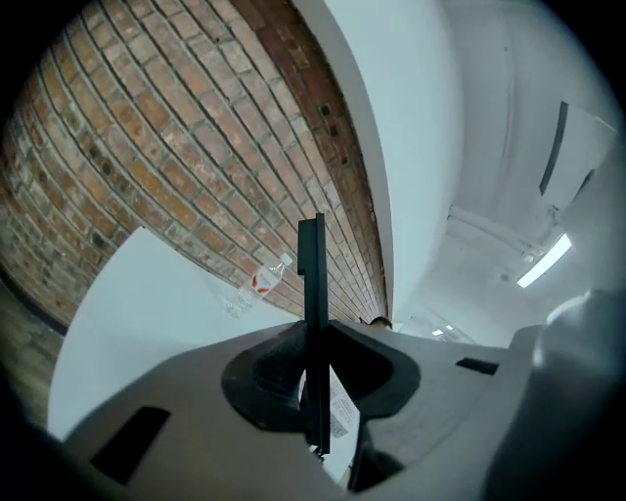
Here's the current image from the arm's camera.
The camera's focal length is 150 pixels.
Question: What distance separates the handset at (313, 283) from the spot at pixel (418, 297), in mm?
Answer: That's roughly 3222 mm.

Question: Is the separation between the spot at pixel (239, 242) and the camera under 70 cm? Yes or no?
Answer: yes

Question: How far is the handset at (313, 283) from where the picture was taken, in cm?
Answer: It's about 10.9 cm away.

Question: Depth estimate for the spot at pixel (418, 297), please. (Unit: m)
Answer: Roughly 2.444 m from the viewpoint.

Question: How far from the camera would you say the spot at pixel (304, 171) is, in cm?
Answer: About 45.6 cm from the camera.

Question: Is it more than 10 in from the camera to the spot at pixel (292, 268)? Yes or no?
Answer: yes

